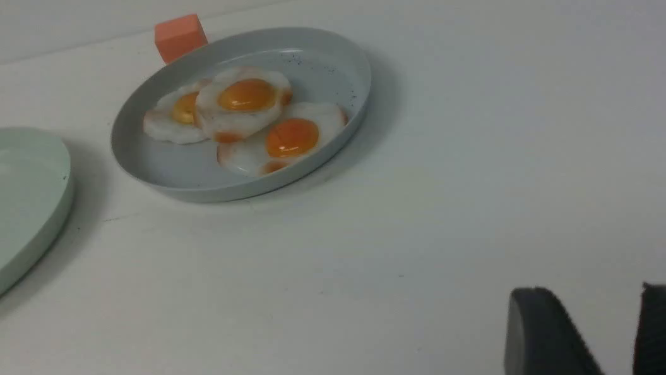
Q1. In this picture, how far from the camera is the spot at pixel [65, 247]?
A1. 37.3 cm

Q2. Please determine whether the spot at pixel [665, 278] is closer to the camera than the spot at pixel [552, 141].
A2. yep

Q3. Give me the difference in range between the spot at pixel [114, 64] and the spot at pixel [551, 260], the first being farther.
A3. 25.7 cm

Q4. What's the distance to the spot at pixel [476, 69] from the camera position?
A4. 41.5 cm

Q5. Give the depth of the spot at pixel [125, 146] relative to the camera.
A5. 41.4 cm

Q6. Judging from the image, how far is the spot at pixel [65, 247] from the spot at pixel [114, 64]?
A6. 22.8 cm

